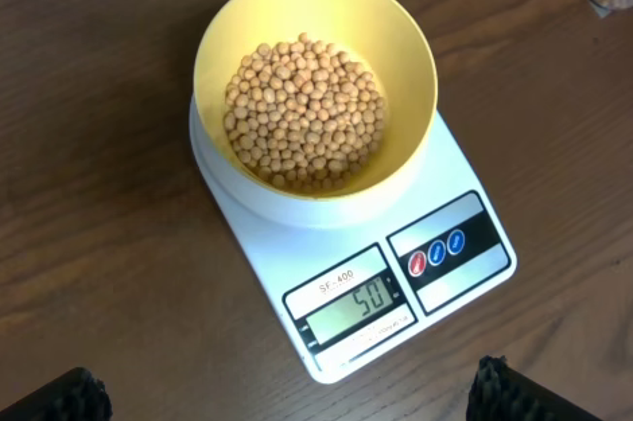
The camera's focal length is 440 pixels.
Input: Check whether the pale yellow bowl at (407, 62) sits less than 30 cm away from the jaw tips.
Output: yes
Input: How far do I need to slide sideways to line up with the white scale at (488, 257), in centimetres? Round it.
Output: 13 right
Input: What is the projected distance from the fingertips to the white scale at (488, 257) along the approach direction, in centimetres? Round it. Leave out the unit.
Output: 17
